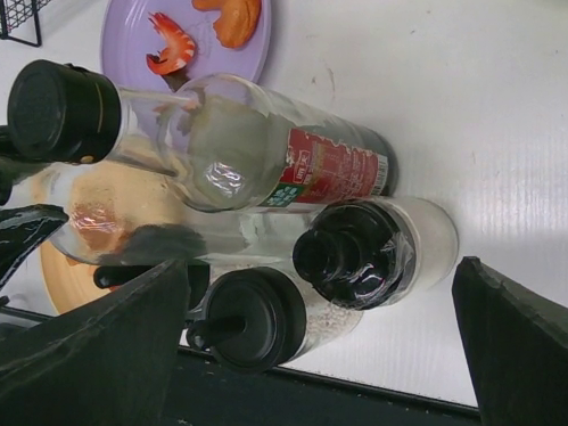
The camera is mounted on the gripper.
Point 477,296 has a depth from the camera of 12.3 cm.
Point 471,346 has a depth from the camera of 12.7 cm.
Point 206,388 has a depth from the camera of 45.2 cm.
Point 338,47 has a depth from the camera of 37.9 cm.
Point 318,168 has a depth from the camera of 24.9 cm.
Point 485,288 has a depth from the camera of 11.6 cm.
